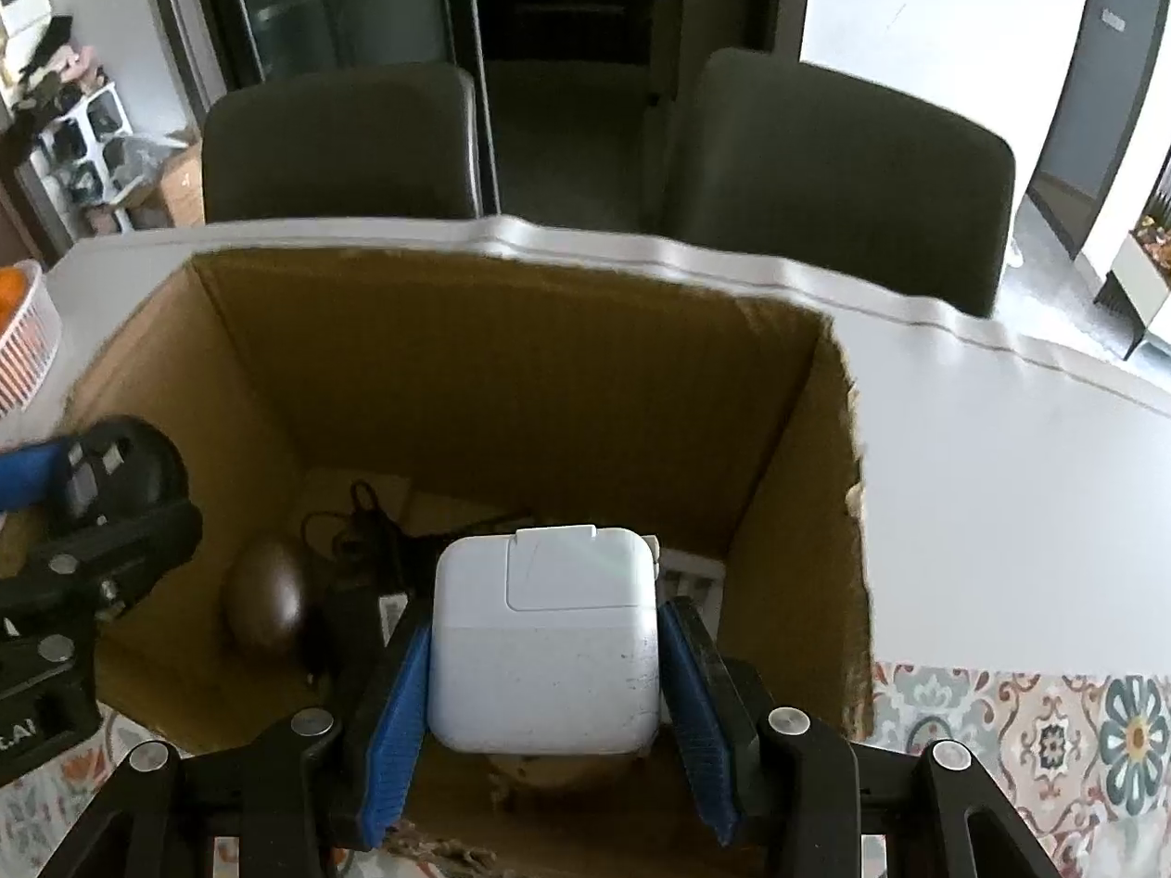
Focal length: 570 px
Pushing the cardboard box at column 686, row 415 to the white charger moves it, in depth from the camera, closer
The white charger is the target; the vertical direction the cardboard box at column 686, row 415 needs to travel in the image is down.
